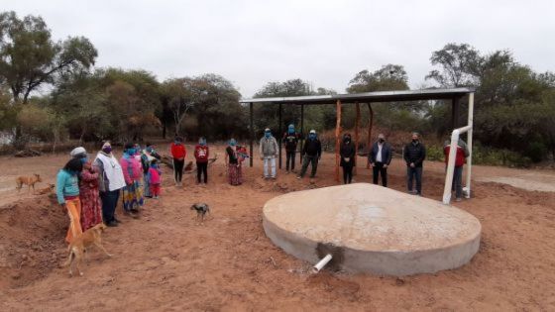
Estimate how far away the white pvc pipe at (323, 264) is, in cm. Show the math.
Opposite edges: (313, 271), (332, 255)
Real span ≈ 28.7 cm
Span in the image = sqrt((332 - 313)^2 + (271 - 255)^2) = 25 px
Focal length ≈ 390 px
Depth = focal length * real span / span in the image = 390 * 28.7 / 25 = 447.7 cm
